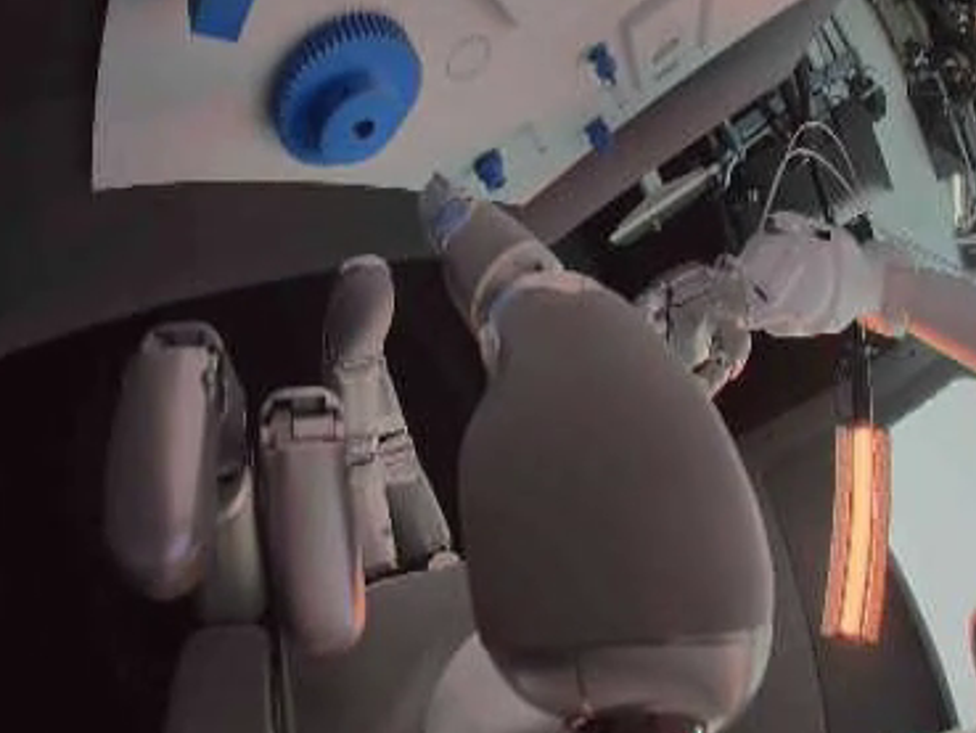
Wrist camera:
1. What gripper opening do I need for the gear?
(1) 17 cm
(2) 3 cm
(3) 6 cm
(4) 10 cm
(3) 6 cm
